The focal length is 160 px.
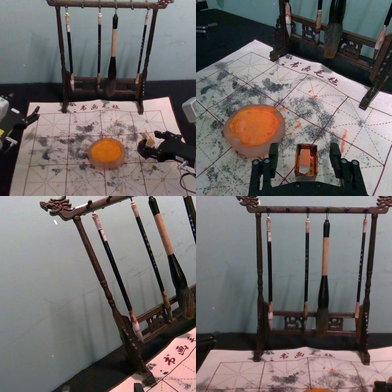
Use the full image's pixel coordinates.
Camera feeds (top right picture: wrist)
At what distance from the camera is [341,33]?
0.927 feet

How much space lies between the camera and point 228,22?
61.9 cm

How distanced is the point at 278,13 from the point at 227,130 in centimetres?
43.2

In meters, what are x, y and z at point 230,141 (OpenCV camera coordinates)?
(-0.099, 0.068, 0.251)

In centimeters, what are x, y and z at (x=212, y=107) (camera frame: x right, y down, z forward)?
(-15.8, 1.9, 31.5)

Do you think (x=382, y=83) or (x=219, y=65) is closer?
(x=382, y=83)

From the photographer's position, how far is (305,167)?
0.659 ft

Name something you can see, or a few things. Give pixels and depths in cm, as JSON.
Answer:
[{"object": "small block", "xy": [305, 157], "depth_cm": 20.5}]

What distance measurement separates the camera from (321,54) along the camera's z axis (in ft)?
1.400

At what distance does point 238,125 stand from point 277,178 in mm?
106

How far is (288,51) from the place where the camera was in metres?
0.440

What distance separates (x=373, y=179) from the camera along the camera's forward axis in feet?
0.686

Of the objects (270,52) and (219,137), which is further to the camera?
(270,52)

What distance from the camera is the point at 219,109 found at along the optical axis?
1.025 feet

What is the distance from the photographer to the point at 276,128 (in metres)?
0.259

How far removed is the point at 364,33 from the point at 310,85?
0.646 ft

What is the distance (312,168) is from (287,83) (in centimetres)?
19.7

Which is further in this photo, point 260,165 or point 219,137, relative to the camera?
point 219,137
